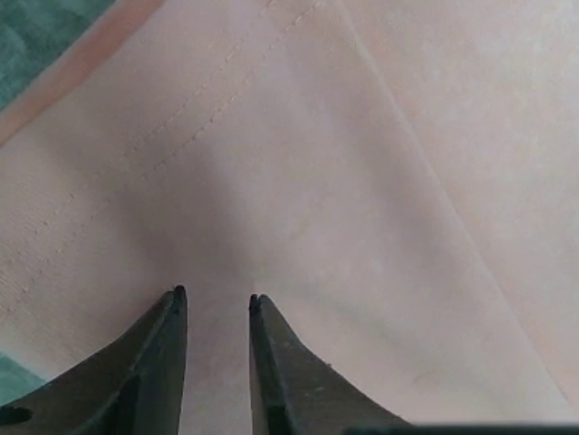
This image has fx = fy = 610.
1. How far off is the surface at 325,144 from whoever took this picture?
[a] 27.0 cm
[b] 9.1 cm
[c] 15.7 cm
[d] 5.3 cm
[c]
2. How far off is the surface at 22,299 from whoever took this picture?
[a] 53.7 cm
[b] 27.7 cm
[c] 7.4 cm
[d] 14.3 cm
[d]
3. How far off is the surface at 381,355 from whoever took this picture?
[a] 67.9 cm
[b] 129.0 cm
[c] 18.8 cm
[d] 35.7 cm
[c]
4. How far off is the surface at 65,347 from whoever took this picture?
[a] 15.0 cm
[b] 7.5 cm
[a]
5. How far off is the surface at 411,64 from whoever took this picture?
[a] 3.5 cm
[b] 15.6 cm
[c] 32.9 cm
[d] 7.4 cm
[b]
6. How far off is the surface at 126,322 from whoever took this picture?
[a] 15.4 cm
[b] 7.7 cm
[a]
